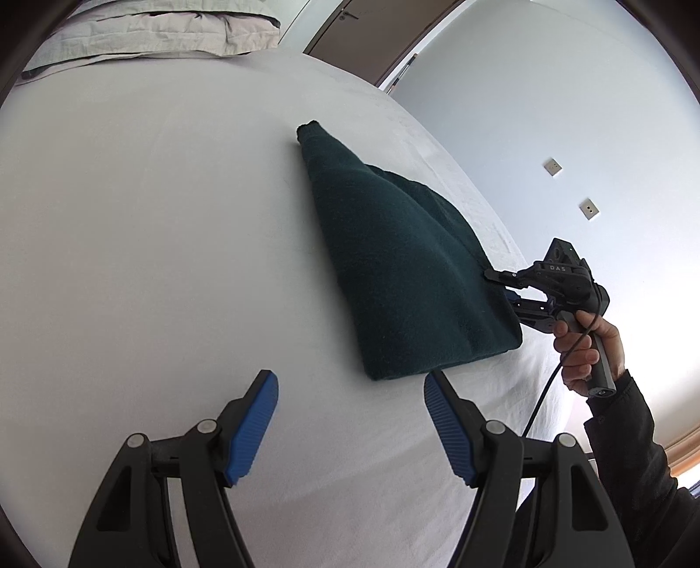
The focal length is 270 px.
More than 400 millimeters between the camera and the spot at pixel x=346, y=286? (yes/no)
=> No.
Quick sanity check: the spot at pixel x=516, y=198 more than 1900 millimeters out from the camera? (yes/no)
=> No.
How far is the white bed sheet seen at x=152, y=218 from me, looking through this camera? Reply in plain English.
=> Measured from the camera, the white bed sheet seen at x=152, y=218 is 147 millimeters away.
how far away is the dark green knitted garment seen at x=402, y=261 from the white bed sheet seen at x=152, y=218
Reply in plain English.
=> Going straight from the white bed sheet seen at x=152, y=218 to the dark green knitted garment seen at x=402, y=261 covers 198 millimeters.
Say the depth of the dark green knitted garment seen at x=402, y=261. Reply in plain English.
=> As far as I can tell, the dark green knitted garment seen at x=402, y=261 is 216 millimeters from the camera.
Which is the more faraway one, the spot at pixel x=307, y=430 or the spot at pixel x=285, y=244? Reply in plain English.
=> Between the spot at pixel x=307, y=430 and the spot at pixel x=285, y=244, the object deeper in the scene is the spot at pixel x=285, y=244.
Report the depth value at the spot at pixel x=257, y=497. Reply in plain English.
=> In this image, the depth of the spot at pixel x=257, y=497 is roughly 106 millimeters.
